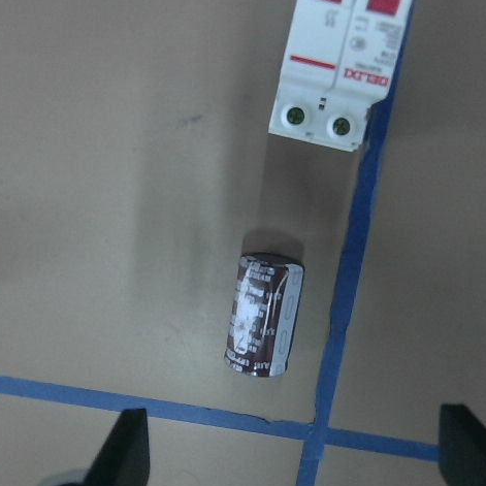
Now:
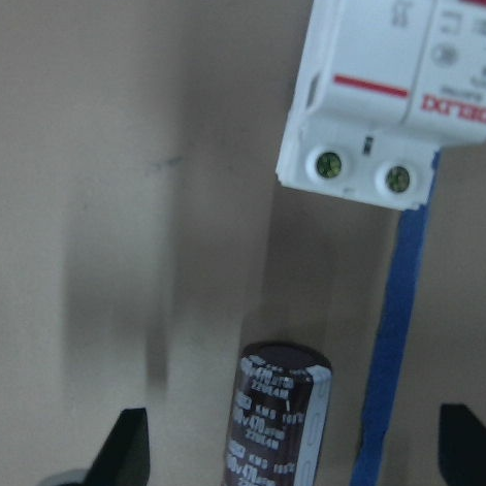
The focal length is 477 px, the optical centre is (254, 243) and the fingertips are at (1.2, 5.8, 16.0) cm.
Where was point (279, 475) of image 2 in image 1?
[263, 336]
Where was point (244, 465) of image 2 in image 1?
[240, 331]
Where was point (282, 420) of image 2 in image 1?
[266, 297]
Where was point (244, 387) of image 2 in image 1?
[241, 276]
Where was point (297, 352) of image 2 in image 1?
[282, 258]
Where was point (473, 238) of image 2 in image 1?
[413, 181]
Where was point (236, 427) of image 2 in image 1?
[236, 305]
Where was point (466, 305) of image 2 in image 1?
[408, 231]
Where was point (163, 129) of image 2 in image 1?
[189, 95]
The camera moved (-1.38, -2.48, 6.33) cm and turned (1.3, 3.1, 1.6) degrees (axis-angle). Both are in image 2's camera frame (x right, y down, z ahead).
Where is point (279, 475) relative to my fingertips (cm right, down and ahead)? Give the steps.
In image 1: (263, 336)
Lens distortion: small
Without the rotation = (263, 336) rotated by (-1.3, -3.1, -1.6) degrees = (240, 347)
Disparity in y = 347 − 475 = -128 px
Pixels from centre = 347 − 243 = 104 px
Depth = (focal length × move down − pixels from centre × move ahead) ÷ disparity = (477 × (-2.48) − 104 × 6.33) ÷ (-128) = (-1182.96 − 658.32) ÷ (-128) = -1841.28 ÷ (-128) = 14.4 cm
Right of the camera = (x − centre x) × depth ÷ focal length = (279 − 254) × 14.4 ÷ 477 = 0.8 cm
Down from the camera = (y − centre y) × depth ÷ focal length = (475 − 243) × 14.4 ÷ 477 = 7.0 cm
From the fingertips = (right, down, depth) − fingertips = (0.8, 7.0, 14.4) − (1.2, 5.8, 16.0) = (-0.4, 1.2, -1.6) cm
Would the fingertips close on that exact spot? yes
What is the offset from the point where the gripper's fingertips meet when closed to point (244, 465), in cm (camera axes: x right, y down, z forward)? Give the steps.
In image 1: (240, 331)
Lens distortion: small
Without the rotation = (240, 331) rotated by (-1.3, -3.1, -1.6) degrees = (217, 343)
Disparity in y = 343 − 465 = -122 px
Pixels from centre = 343 − 243 = 100 px
Depth = (focal length × move down − pixels from centre × move ahead) ÷ disparity = (477 × (-2.48) − 100 × 6.33) ÷ (-122) = (-1182.96 − 633) ÷ (-122) = -1815.96 ÷ (-122) = 14.9 cm
Right of the camera = (x − centre x) × depth ÷ focal length = (244 − 254) × 14.9 ÷ 477 = -0.3 cm
Down from the camera = (y − centre y) × depth ÷ focal length = (465 − 243) × 14.9 ÷ 477 = 6.9 cm
From the fingertips = (right, down, depth) − fingertips = (-0.3, 6.9, 14.9) − (1.2, 5.8, 16.0) = (-1.5, 1.1, -1.1) cm
Would the fingertips close on that exact spot? yes
